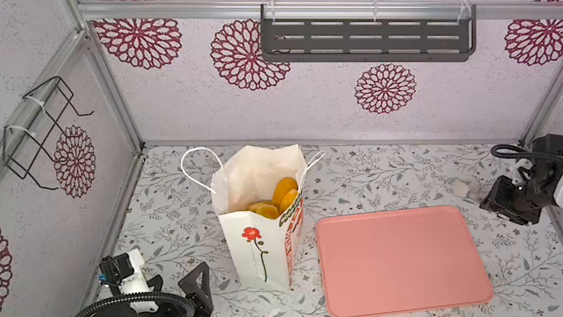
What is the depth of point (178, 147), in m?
1.238
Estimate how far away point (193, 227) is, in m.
1.056
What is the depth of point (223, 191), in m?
0.856
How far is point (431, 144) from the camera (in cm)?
126.0
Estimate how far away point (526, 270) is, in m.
0.978
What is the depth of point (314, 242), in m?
1.025
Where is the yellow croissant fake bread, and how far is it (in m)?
(285, 185), 0.953 m
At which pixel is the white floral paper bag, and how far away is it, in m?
(263, 250), 0.836 m
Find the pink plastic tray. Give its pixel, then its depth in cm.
(388, 253), 99.6 cm
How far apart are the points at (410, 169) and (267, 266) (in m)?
0.527
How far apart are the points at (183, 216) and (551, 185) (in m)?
0.836
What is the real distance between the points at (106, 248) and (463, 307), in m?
0.891
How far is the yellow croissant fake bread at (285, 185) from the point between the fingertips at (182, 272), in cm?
34.4
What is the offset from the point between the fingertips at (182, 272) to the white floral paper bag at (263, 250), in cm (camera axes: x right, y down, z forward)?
11.1, -1.0, 16.1
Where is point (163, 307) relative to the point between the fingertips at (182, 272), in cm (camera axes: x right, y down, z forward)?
0.6, 2.7, -10.2
